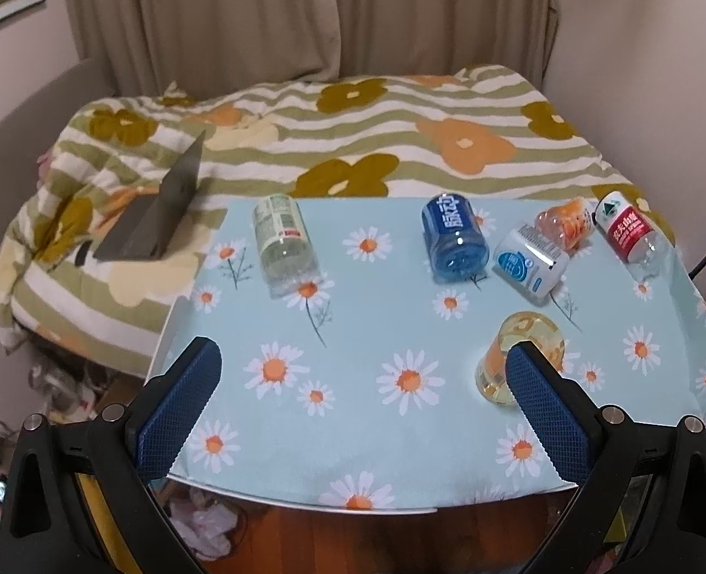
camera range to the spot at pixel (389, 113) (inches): 35.8
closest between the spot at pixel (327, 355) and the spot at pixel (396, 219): spot at pixel (327, 355)
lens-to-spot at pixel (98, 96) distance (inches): 41.4
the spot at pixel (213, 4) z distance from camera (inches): 37.1
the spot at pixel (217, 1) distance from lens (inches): 36.5
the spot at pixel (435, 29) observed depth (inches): 44.0
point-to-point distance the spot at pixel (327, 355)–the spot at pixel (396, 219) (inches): 8.3
